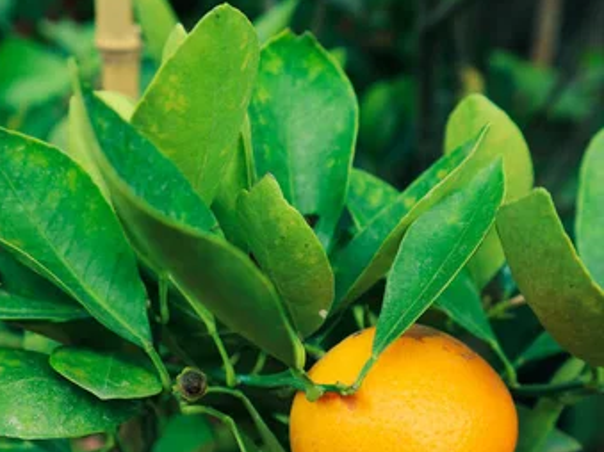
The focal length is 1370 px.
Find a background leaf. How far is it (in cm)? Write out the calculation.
Location: (305, 127)
Opposite edges: (289, 32), (325, 244)
Span in the image = √((325 - 289)² + (244 - 32)²) = 215 px
True span ≈ 5.2 cm
Distance from the camera = focal length × true span / span in the image = 1370 × 5.2 / 215 = 33.1 cm
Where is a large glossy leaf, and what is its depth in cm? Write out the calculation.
Location: (187, 237)
Opposite edges: (84, 102), (298, 365)
Span in the image = √((298 - 84)² + (365 - 102)²) = 339 px
True span ≈ 6.7 cm
Distance from the camera = focal length × true span / span in the image = 1370 × 6.7 / 339 = 27.1 cm
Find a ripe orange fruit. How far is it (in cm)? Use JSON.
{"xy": [403, 436], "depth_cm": 28.5}
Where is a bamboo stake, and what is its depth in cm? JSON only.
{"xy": [116, 13], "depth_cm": 40.2}
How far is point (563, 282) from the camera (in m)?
0.28
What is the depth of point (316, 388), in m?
0.29
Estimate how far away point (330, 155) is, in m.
0.33
